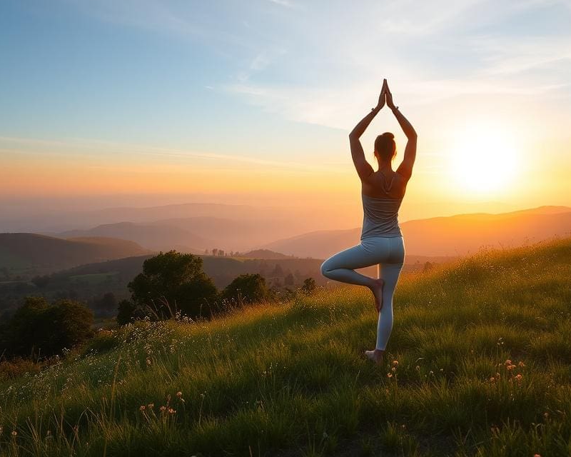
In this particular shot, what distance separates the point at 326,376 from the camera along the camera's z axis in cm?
452

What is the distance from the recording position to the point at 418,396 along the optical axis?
12.1 feet

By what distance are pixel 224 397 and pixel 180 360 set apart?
2256mm

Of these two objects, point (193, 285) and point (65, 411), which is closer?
point (65, 411)

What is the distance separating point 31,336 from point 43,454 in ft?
126

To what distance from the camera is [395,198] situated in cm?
498

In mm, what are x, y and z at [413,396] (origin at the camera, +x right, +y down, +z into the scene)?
(1298, 1700, 3732)

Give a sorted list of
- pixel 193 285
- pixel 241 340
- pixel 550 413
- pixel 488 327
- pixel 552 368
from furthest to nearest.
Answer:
pixel 193 285 > pixel 241 340 > pixel 488 327 > pixel 552 368 > pixel 550 413

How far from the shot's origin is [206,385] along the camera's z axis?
4.57m

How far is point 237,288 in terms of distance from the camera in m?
35.3

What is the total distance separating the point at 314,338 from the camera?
612 cm

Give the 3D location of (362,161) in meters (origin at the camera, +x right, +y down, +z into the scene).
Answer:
(1.00, -0.86, 4.90)

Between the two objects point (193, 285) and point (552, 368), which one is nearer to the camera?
point (552, 368)

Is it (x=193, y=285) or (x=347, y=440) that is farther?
(x=193, y=285)

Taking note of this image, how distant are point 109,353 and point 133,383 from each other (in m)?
7.74

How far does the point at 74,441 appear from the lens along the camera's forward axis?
3.60m

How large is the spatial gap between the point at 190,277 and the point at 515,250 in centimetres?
3014

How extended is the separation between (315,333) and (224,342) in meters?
2.08

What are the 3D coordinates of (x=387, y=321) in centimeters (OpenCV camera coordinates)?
(136, 124, 497)

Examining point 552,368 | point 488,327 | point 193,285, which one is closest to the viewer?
point 552,368

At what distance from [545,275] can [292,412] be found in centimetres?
833

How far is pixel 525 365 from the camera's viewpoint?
411 cm

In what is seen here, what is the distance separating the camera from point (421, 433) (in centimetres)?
335
